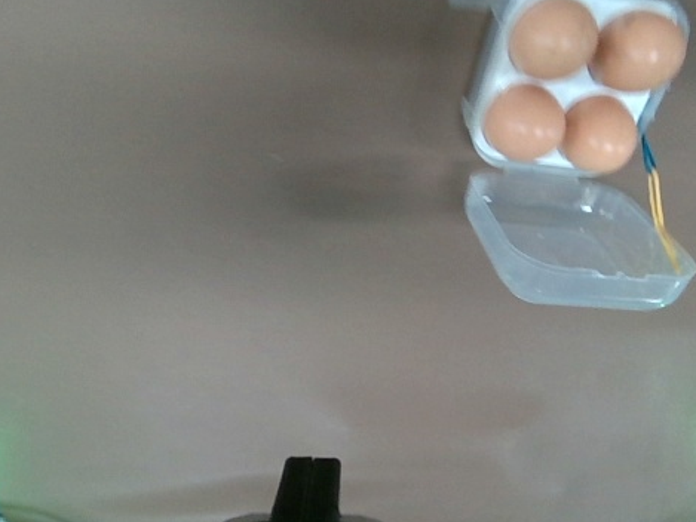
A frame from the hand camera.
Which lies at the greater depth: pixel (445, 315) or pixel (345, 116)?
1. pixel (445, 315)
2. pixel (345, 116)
1. pixel (445, 315)
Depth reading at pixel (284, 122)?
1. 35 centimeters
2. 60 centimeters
1. 35 centimeters
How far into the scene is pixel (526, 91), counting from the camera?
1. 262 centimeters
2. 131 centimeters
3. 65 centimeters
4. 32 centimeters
4. 32 centimeters
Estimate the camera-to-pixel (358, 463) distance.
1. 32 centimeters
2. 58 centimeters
2. 58 centimeters
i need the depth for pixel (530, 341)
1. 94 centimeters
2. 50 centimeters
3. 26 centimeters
2. 50 centimeters
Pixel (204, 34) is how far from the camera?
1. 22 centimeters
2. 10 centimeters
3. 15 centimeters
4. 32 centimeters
4. 32 centimeters
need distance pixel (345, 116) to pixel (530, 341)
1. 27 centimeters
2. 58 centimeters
1. 27 centimeters
